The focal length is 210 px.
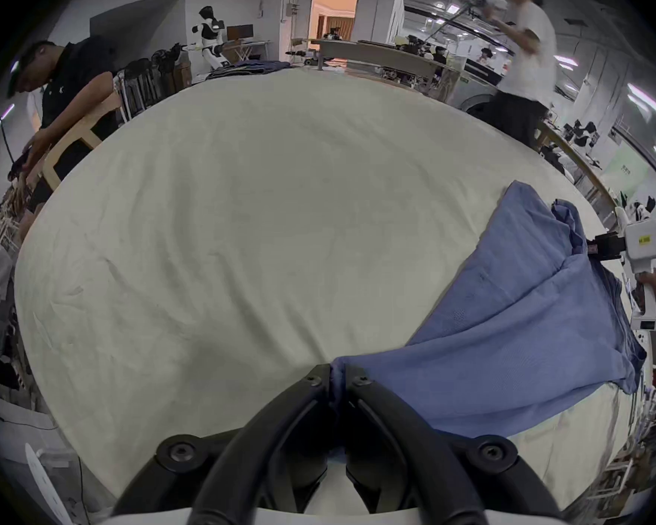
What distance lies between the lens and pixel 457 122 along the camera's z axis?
0.427 meters

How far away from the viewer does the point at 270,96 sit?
343 mm

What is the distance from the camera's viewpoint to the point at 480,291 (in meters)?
0.147

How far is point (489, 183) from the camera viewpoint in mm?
242

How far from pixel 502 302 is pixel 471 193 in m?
0.135

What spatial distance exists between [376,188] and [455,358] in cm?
16.0

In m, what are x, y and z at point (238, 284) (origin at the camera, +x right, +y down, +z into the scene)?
(-0.056, 0.013, 0.124)

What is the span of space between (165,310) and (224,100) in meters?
0.451

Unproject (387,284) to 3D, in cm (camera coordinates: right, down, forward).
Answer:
(3.9, 1.4, 13.5)

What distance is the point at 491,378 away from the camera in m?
0.123

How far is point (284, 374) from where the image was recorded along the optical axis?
0.101m

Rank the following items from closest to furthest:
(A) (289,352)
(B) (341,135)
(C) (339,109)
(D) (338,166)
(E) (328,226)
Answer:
(A) (289,352) → (E) (328,226) → (D) (338,166) → (B) (341,135) → (C) (339,109)

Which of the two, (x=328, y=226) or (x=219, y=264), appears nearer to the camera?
(x=219, y=264)

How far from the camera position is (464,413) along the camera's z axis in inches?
4.42

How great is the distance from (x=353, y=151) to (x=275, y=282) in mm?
179

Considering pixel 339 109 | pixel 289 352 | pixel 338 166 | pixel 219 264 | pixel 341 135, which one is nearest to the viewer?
pixel 289 352

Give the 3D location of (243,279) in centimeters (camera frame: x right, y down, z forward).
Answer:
(-5.3, 1.1, 12.6)

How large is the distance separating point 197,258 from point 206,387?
84 mm

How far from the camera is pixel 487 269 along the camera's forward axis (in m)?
0.154

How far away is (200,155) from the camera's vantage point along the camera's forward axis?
0.201 metres

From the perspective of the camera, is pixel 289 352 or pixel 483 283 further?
pixel 483 283

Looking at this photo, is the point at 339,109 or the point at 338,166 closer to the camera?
the point at 338,166

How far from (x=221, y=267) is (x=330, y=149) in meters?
0.177
